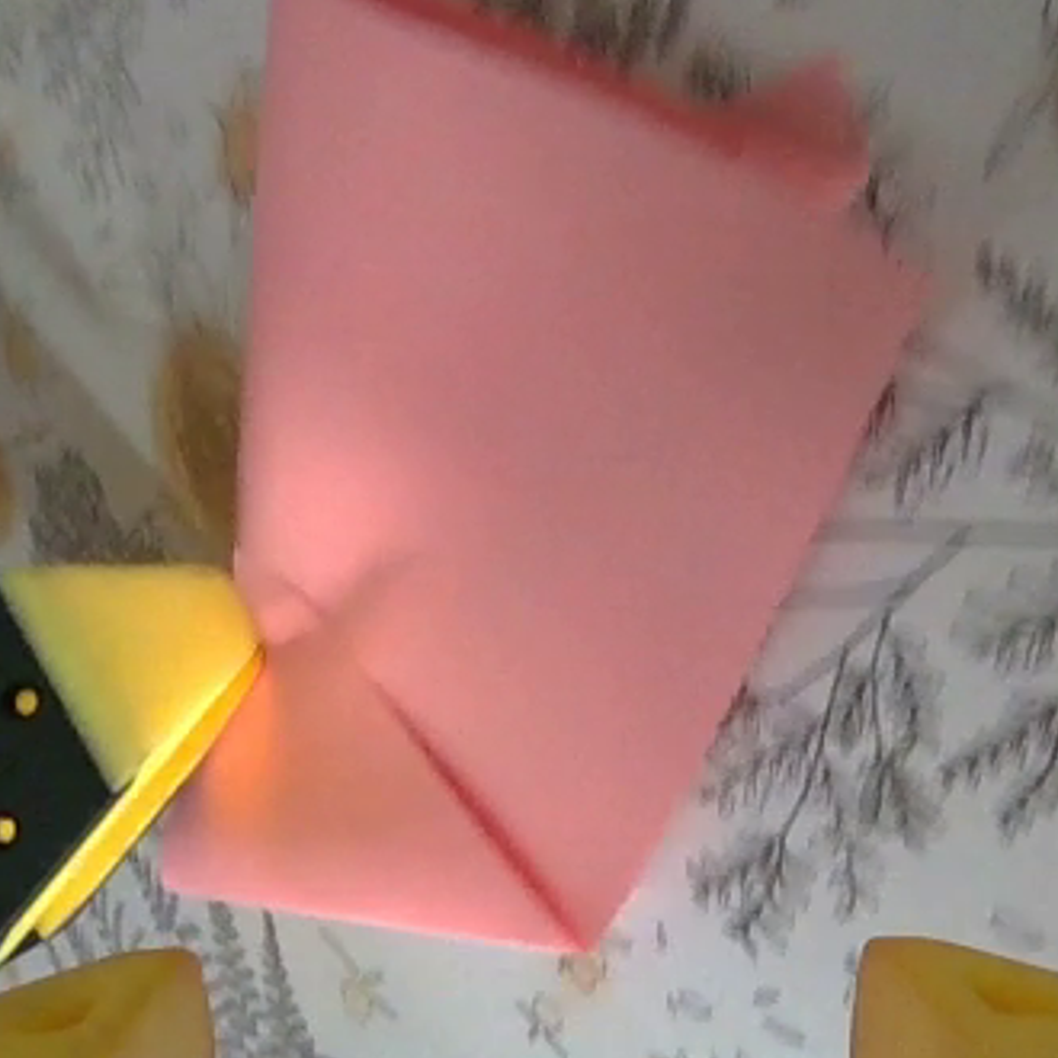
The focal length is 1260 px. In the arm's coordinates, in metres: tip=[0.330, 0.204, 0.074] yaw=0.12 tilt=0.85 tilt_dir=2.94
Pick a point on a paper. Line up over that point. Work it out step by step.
Paper: pixel (578, 322)
Spot straight below the gripper: (940, 779)
Gap right in the picture ≈ -0.046 m
Gap up in the picture ≈ 0.048 m
Picture right, in the arm's axes = (cos(yaw), sin(yaw)) = (cos(0.12), sin(0.12)) = (0.993, 0.120)
Picture up, in the arm's axes = (-sin(yaw), cos(yaw)) = (-0.120, 0.993)
Move = gap right * picture right + gap up * picture up = -0.046 * (0.993, 0.120) + 0.048 * (-0.120, 0.993) = (-0.051, 0.042) m
New position = tip + move = (0.330, 0.204) + (-0.051, 0.042) = (0.279, 0.246) m
Length of the move = sqrt((-0.051)^2 + 0.042^2) = 0.066 m
Lined up before moving (within 0.02 m)? 0.066 >= 0.02, so no
